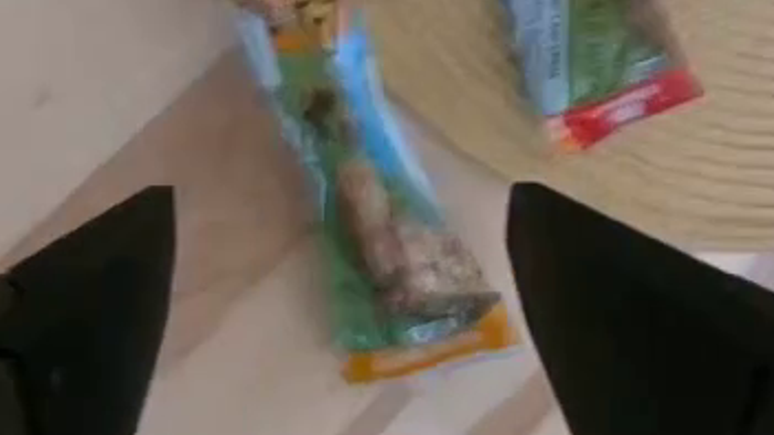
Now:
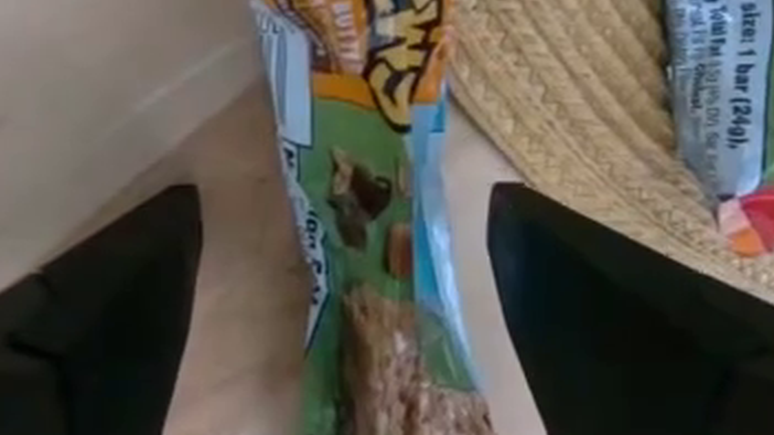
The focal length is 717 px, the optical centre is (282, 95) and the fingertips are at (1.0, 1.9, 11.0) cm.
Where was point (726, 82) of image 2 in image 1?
[545, 36]
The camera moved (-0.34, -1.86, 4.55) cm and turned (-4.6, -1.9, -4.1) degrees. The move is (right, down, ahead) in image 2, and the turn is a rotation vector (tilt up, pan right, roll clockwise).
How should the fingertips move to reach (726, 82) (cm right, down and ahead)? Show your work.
Same point in image 1: (545, 36)
Lens distortion: small
Corrected for the turn = (545, 36) rotated by (4.6, 1.9, 4.1) degrees = (581, -3)
Disparity in x = 581 − 726 = -145 px
Pixels from centre = 581 − 282 = 299 px
Depth = (focal length × move right − pixels from centre × move ahead) ÷ disparity = (717 × (-0.34) − 299 × 4.55) ÷ (-145) = (-243.78 − 1360.45) ÷ (-145) = -1604.23 ÷ (-145) = 11.1 cm
Right of the camera = (x − centre x) × depth ÷ focal length = (726 − 282) × 11.1 ÷ 717 = 6.9 cm
Down from the camera = (y − centre y) × depth ÷ focal length = (82 − 95) × 11.1 ÷ 717 = -0.2 cm
Offset = (right, down, depth) − fingertips = (6.9, -0.2, 11.1) − (1.0, 1.9, 11.0) = (5.9, -2.1, 0.1) cm
Would the fingertips close on that exact spot? no
